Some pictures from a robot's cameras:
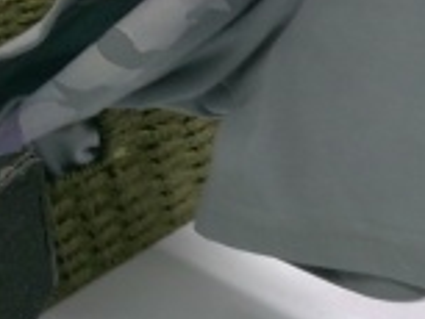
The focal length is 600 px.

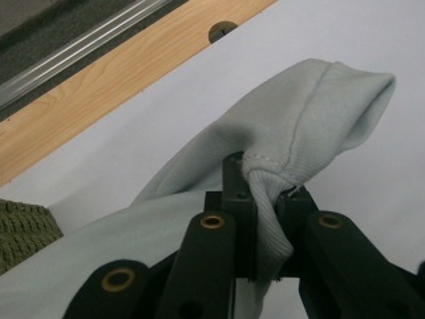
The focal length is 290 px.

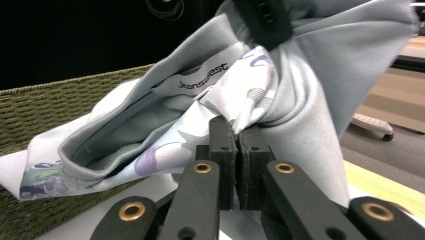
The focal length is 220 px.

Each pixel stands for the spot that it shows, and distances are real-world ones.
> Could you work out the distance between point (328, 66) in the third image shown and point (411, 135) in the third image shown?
2068 millimetres.
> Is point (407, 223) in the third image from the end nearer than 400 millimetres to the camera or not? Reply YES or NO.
YES.
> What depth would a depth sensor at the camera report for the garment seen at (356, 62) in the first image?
193 millimetres.
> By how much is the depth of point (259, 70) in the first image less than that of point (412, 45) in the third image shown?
779 millimetres.
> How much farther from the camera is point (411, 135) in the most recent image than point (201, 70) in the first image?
1380 millimetres.
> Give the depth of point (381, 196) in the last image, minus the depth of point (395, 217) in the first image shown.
175 millimetres.
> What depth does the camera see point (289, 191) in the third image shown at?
60 millimetres.
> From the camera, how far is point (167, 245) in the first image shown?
388 millimetres.
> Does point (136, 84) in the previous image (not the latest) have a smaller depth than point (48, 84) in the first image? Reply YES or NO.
NO.
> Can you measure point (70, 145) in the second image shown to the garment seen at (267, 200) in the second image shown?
350 millimetres.
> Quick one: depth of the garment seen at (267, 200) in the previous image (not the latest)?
83 millimetres.
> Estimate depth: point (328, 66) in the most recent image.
121 millimetres.
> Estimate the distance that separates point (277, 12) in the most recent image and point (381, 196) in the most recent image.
413 millimetres.
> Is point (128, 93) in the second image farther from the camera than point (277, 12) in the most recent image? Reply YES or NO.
YES.
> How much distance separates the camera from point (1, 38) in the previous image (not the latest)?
1190 millimetres.
